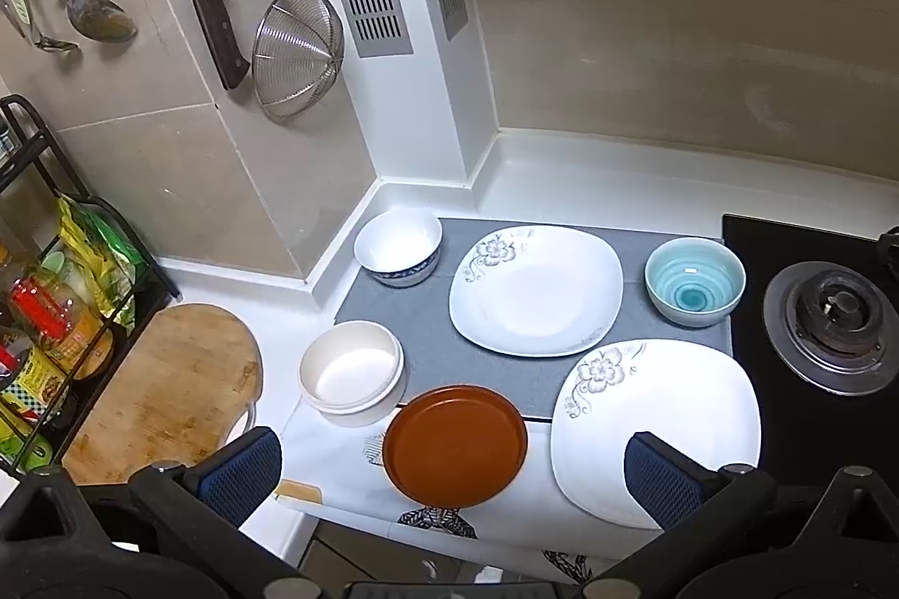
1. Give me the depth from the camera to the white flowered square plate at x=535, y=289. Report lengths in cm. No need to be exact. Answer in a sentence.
The z-distance from the camera to the white flowered square plate at x=535, y=289 is 68 centimeters.
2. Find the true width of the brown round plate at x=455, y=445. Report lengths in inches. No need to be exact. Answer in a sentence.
From the image, the width of the brown round plate at x=455, y=445 is estimated at 6 inches.
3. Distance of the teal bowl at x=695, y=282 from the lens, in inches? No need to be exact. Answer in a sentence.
The estimated depth of the teal bowl at x=695, y=282 from the camera is 25 inches.
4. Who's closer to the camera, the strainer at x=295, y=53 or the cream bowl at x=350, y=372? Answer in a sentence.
Comparing how far the strainer at x=295, y=53 and the cream bowl at x=350, y=372 are from the camera, the nearer is the strainer.
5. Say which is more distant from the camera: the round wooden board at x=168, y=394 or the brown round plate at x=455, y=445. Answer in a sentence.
Of the round wooden board at x=168, y=394 and the brown round plate at x=455, y=445, the one sitting further away is the round wooden board.
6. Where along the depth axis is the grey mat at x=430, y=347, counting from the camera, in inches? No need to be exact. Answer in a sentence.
From the lens, the grey mat at x=430, y=347 is about 26 inches away.
